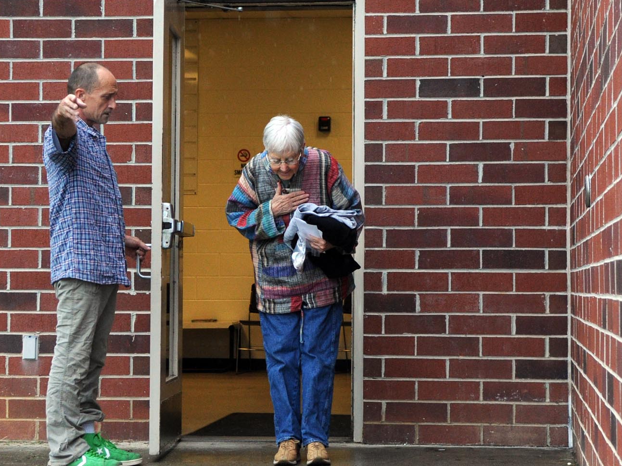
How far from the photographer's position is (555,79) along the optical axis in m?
9.14

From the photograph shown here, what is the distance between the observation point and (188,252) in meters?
18.7

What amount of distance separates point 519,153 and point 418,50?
0.75m

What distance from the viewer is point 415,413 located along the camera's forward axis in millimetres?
9178

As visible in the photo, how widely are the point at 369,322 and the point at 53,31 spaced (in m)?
2.30

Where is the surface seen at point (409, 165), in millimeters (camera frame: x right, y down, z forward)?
(507, -350, 9275)

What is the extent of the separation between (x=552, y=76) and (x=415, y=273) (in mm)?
1221

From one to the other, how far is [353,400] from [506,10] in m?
2.15

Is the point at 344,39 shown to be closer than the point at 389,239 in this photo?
No

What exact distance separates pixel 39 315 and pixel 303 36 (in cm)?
968

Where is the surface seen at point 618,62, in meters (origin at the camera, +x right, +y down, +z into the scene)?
(0.88, -0.49, 5.18)

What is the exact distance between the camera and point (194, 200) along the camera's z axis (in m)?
18.7

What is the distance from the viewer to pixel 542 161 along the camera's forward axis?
30.0 ft

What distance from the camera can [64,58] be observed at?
9608 mm

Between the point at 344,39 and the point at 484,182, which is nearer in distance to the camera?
the point at 484,182

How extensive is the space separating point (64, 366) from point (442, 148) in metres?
2.60

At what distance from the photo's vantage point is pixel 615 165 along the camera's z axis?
5308 mm

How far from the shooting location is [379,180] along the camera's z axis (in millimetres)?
9298

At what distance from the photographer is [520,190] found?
9153 millimetres

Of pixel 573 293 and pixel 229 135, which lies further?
pixel 229 135

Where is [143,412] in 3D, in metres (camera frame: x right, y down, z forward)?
(-0.87, 0.94, 9.38)
